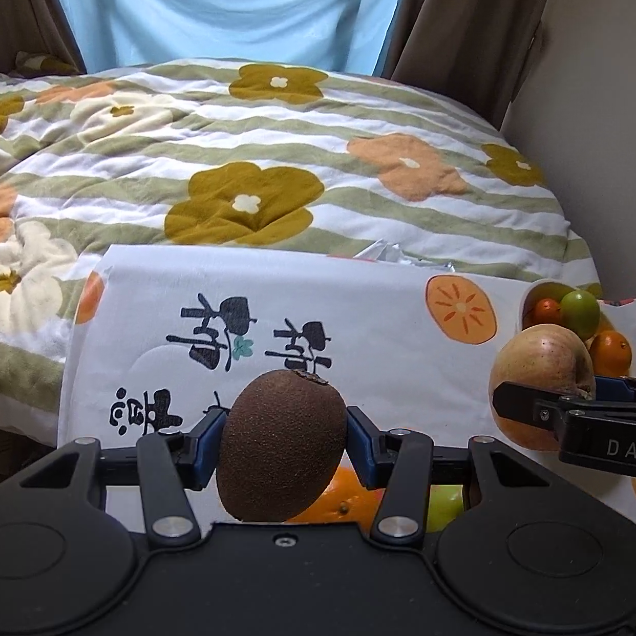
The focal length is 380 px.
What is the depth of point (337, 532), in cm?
6.2
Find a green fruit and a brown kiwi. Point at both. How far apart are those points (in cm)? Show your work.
Green fruit: pixel (580, 314), depth ~ 31.4 cm
Brown kiwi: pixel (284, 429), depth ~ 12.3 cm
Difference in the image plane ~ 31.5 cm
Depth difference = 31.4 - 12.3 = 19.1 cm
Straight-line distance = sqrt(difference in the image plane**2 + depth difference**2) = sqrt(31.5**2 + 19.1**2) = 36.8 cm
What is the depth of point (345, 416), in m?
0.134
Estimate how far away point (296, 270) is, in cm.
34.8
